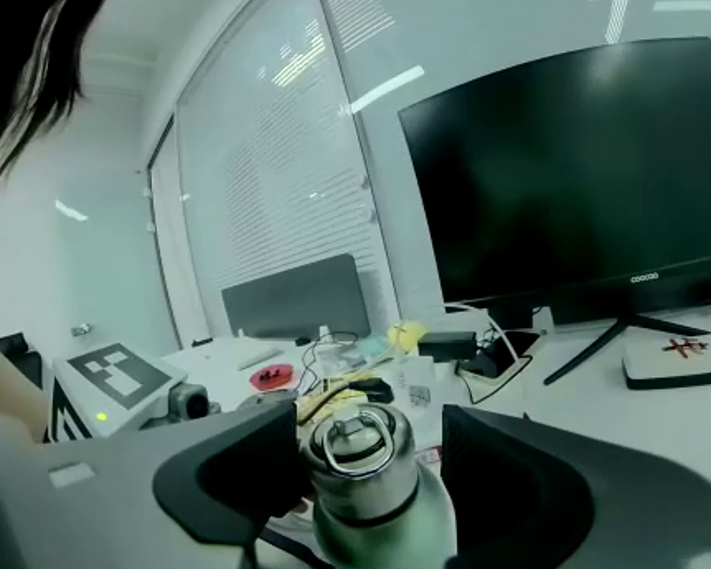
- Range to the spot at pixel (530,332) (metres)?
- 0.412 metres.
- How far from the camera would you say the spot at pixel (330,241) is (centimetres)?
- Estimated at 71.3 centimetres.
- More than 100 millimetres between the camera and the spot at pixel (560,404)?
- Yes.
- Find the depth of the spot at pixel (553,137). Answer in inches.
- Maybe 10.3 inches.
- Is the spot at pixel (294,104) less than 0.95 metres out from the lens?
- Yes.
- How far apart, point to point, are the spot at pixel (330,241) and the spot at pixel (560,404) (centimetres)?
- 64.0 centimetres or so.
